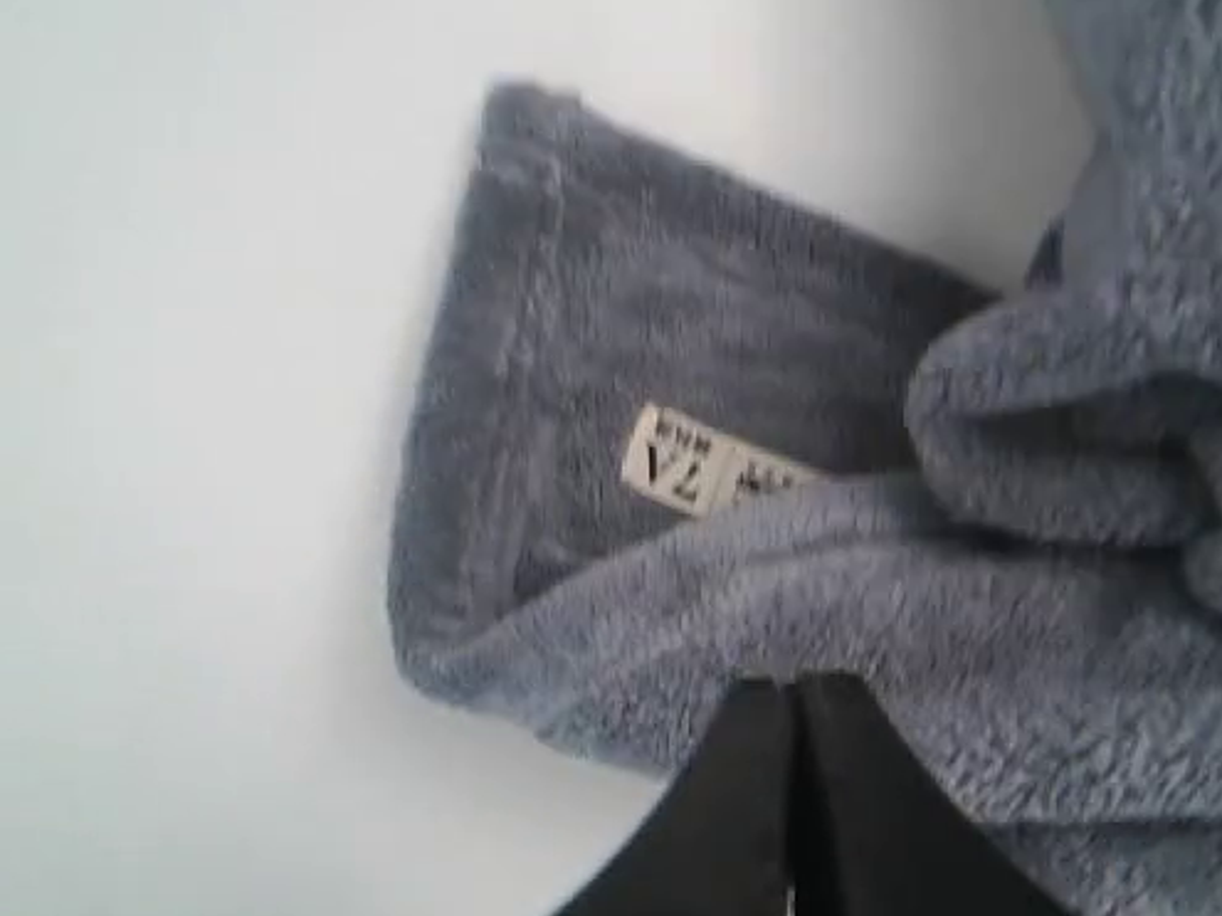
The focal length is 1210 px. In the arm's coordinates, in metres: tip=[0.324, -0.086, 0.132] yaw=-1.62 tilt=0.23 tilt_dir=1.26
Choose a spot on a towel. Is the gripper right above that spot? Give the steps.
Towel: pixel (1181, 534)
Spot straight below the gripper: (926, 495)
Offset right in the picture: about 0.043 m
Offset up in the picture: about 0.000 m
Picture right, in the arm's axes = (cos(yaw), sin(yaw)) = (cos(-1.62), sin(-1.62)) = (-0.049, -0.999)
Picture up, in the arm's axes = (-sin(yaw), cos(yaw)) = (0.999, -0.049)
Move = offset right * picture right + offset up * picture up = 0.043 * (-0.049, -0.999) + 0.000 * (0.999, -0.049) = (-0.002, -0.043) m
Goal = tip + move = (0.324, -0.086) + (-0.002, -0.043) = (0.322, -0.129) m
Length of the move = sqrt((-0.002)^2 + (-0.043)^2) = 0.043 m
Lined up (within 0.02 m)? 0.043 >= 0.02, so no
